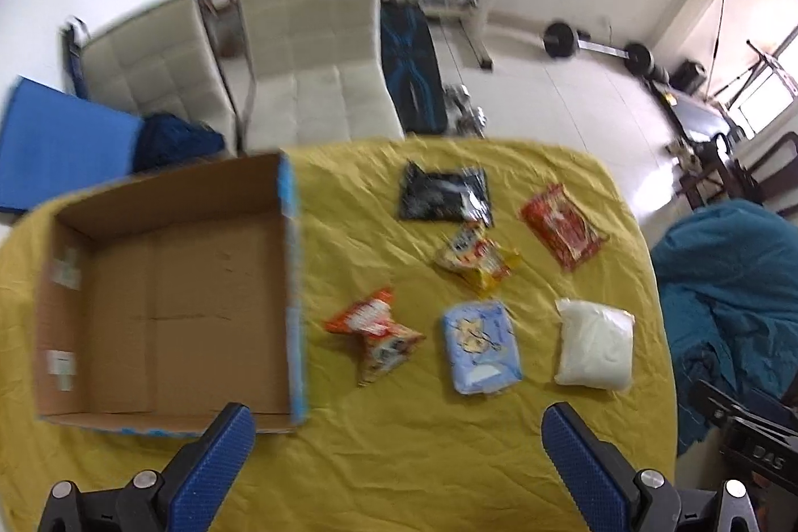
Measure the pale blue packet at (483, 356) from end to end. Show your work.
True size ≈ 10.4 cm
Edge pixels: (473, 301), (490, 392)
Size in the image = √((490 − 473)² + (392 − 301)²) = 93 px
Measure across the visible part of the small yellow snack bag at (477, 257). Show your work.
True size ≈ 8.0 cm
Edge pixels: (452, 238), (503, 278)
Size in the image = √((503 − 452)² + (278 − 238)²) = 65 px
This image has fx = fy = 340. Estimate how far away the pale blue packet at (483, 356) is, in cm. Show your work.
Distance from the camera = focal length × true size / size in the image = 340 × 10.4 / 93 = 38.0 cm
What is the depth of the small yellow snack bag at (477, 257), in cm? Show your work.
Distance from the camera = focal length × true size / size in the image = 340 × 8.0 / 65 = 41.8 cm
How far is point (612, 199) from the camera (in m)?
0.476
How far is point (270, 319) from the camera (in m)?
0.375
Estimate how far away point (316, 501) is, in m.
0.312
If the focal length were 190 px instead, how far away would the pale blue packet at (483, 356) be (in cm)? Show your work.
Distance from the camera = focal length × true size / size in the image = 190 × 10.4 / 93 = 21.2 cm
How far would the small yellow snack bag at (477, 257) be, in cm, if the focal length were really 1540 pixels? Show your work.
Distance from the camera = focal length × true size / size in the image = 1540 × 8.0 / 65 = 189.5 cm
